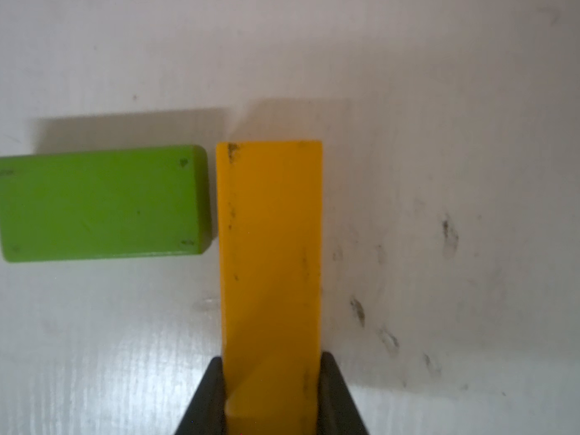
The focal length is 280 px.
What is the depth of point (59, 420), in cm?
10.1
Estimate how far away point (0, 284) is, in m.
0.095
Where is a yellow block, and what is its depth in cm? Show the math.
Pixel: (279, 286)
Endpoints: (222, 298), (320, 298)
Size in the image = 320 - 222 = 98 px
Actual size ≈ 2.7 cm
Depth = focal length × actual size / size in the image = 280 × 2.7 / 98 = 7.7 cm
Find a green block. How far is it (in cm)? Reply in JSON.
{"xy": [102, 203], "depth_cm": 7.6}
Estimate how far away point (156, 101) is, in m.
0.087
